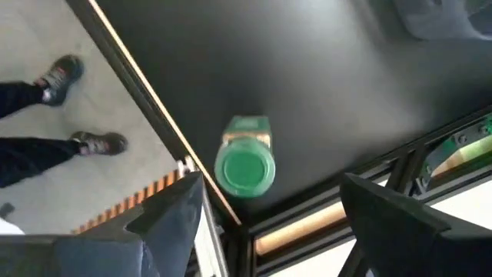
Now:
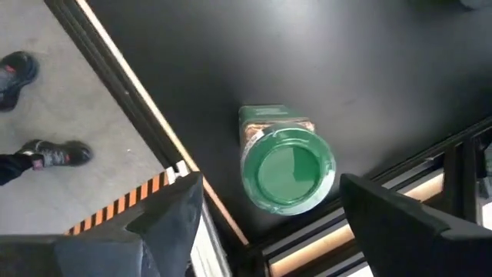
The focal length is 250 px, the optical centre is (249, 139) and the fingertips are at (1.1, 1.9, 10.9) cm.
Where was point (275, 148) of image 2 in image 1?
[233, 154]
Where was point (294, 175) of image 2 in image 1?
[247, 171]
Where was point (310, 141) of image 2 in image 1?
[259, 150]
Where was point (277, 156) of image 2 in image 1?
[234, 159]
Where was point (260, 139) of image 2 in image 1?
[225, 147]
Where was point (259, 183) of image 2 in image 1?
[225, 175]
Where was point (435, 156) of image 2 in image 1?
[391, 160]
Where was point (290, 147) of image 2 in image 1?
[243, 154]
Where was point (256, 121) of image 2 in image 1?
[229, 133]
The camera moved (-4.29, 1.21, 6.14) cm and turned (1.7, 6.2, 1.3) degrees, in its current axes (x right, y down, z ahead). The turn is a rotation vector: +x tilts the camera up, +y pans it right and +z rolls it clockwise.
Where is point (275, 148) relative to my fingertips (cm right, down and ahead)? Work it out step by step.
Match in image 1: (233, 154)
Lens distortion: small
With the camera's turn undone = (233, 154) rotated by (-1.7, -6.2, -1.3) degrees = (206, 162)
Shift in x = 206 - 275 = -69 px
Pixels from centre = 206 - 249 = -43 px
Depth = (focal length * move right - pixels from centre * move ahead) / shift = (250 * (-4.29) - (-43) * 6.14) / (-69) = (-1072.5 - (-264.02)) / (-69) = -808.48 / (-69) = 11.7 cm
Right of the camera = (x - centre x) * depth / focal length = (275 - 249) * 11.7 / 250 = 1.2 cm
Down from the camera = (y - centre y) * depth / focal length = (148 - 139) * 11.7 / 250 = 0.4 cm
Offset = (right, down, depth) - fingertips = (1.2, 0.4, 11.7) - (1.1, 1.9, 10.9) = (0.1, -1.5, 0.8) cm
Is that point where the fingertips would close? maybe
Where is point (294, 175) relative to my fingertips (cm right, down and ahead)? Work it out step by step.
Match in image 1: (247, 171)
Lens distortion: small
With the camera's turn undone = (247, 171) rotated by (-1.7, -6.2, -1.3) degrees = (221, 179)
Shift in x = 221 - 294 = -73 px
Pixels from centre = 221 - 249 = -28 px
Depth = (focal length * move right - pixels from centre * move ahead) / shift = (250 * (-4.29) - (-28) * 6.14) / (-73) = (-1072.5 - (-171.92)) / (-73) = -900.58 / (-73) = 12.3 cm
Right of the camera = (x - centre x) * depth / focal length = (294 - 249) * 12.3 / 250 = 2.2 cm
Down from the camera = (y - centre y) * depth / focal length = (175 - 139) * 12.3 / 250 = 1.8 cm
Offset = (right, down, depth) - fingertips = (2.2, 1.8, 12.3) - (1.1, 1.9, 10.9) = (1.1, -0.1, 1.4) cm
Is that point where the fingertips would close? maybe
